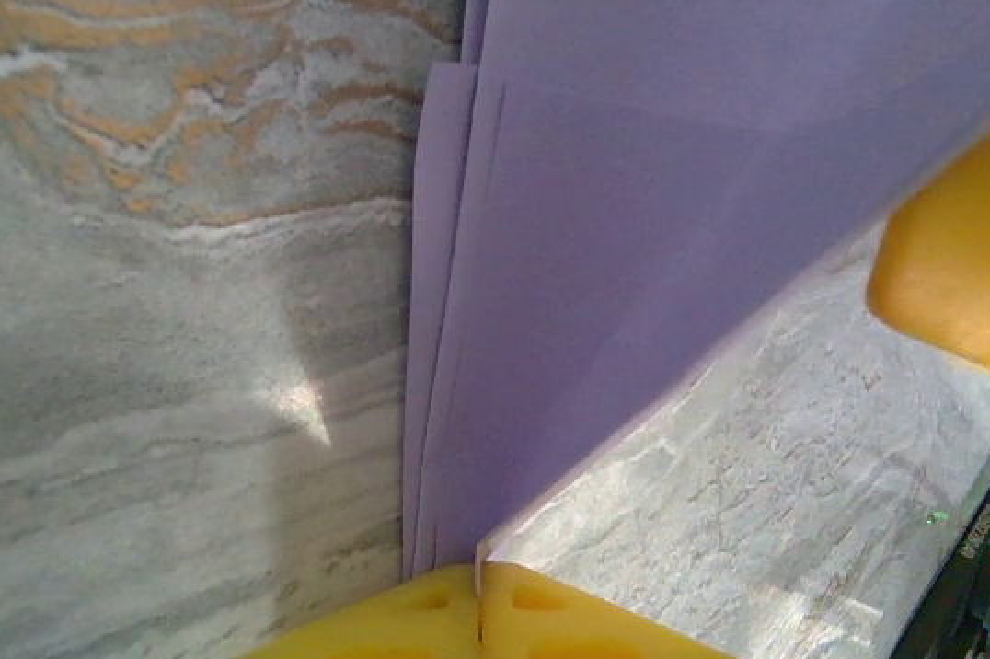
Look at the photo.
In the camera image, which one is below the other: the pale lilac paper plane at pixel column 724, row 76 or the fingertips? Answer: the fingertips
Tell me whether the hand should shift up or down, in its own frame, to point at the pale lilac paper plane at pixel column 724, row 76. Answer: up
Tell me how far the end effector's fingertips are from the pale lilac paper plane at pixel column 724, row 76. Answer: 7.0cm
